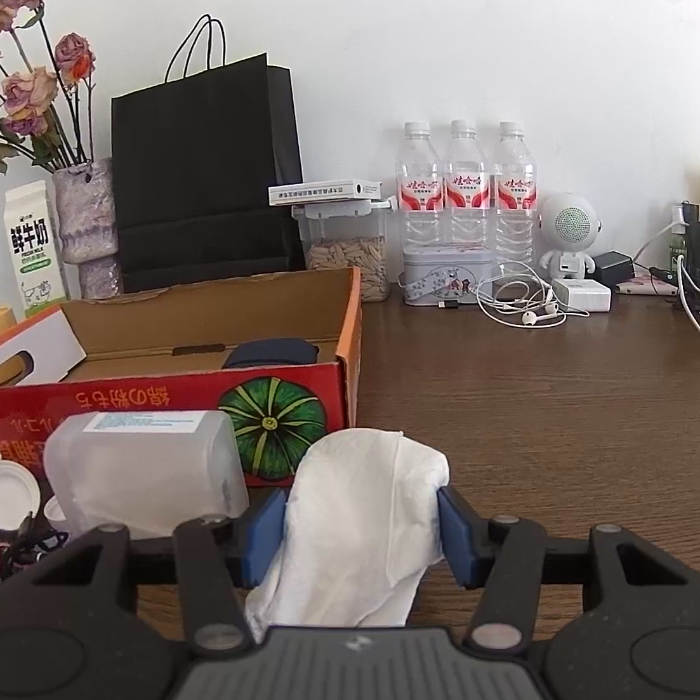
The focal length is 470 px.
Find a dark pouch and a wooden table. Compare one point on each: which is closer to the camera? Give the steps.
Dark pouch: pixel (271, 352), depth ≈ 34.7 cm
Wooden table: pixel (582, 424), depth ≈ 28.4 cm
Compare the depths: 28.4 < 34.7
Closer: wooden table
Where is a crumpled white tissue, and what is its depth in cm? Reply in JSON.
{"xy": [360, 519], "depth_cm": 12.6}
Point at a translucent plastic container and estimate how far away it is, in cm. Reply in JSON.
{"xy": [144, 475], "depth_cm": 18.1}
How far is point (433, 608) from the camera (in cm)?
17.0
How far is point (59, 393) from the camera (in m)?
0.224
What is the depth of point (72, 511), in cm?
18.4
